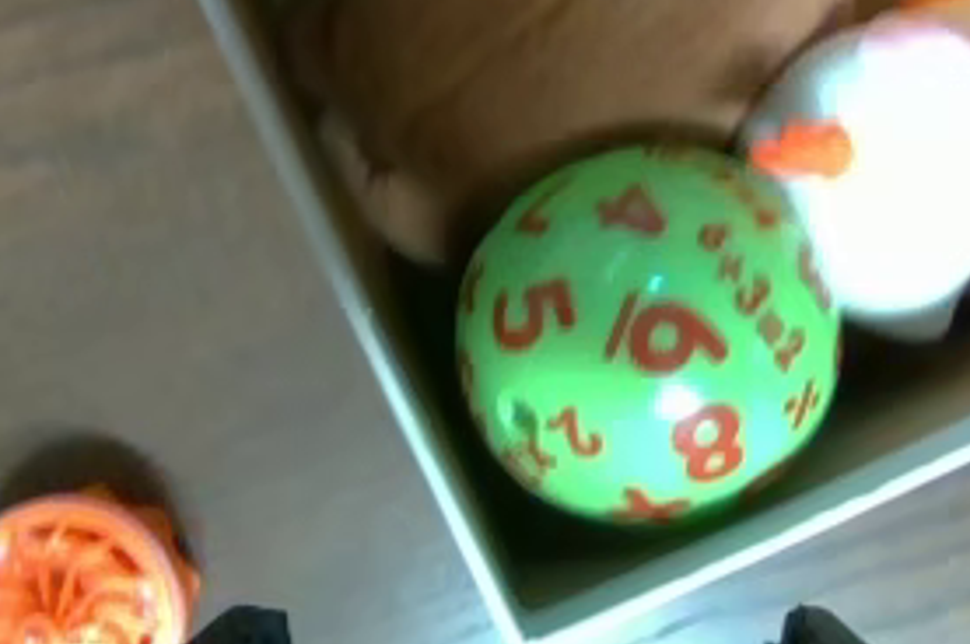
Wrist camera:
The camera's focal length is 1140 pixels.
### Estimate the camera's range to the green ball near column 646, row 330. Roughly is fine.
17 cm

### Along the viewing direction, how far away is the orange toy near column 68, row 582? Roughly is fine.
25 cm

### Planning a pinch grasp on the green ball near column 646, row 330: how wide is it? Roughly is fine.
6 cm

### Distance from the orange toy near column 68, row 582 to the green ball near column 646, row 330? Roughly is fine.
15 cm

